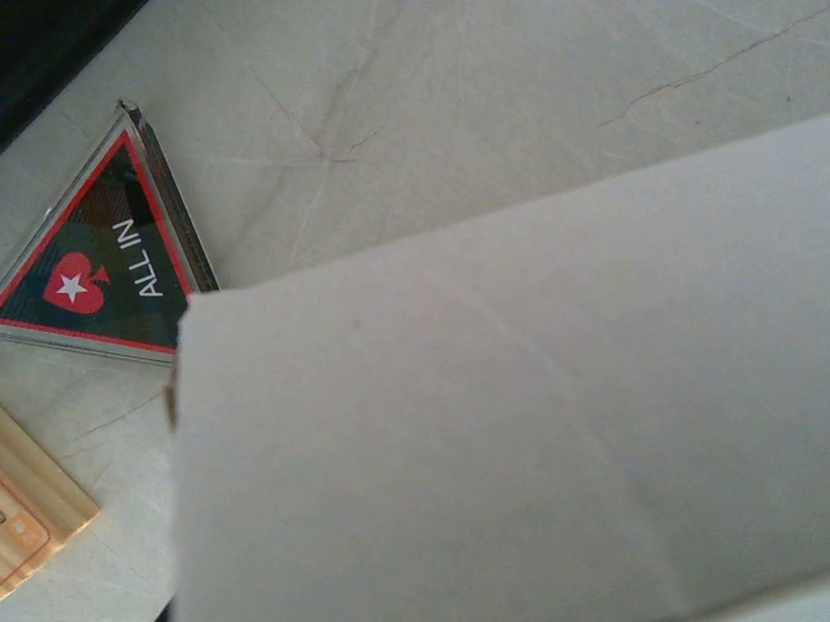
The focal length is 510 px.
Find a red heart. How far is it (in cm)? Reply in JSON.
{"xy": [70, 288], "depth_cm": 12.2}
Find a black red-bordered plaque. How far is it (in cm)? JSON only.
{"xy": [101, 281], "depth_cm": 12.1}
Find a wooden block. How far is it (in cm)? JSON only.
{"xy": [44, 508], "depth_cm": 12.3}
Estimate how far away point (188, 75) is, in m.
0.12
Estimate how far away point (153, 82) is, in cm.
12.3
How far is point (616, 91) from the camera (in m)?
0.12
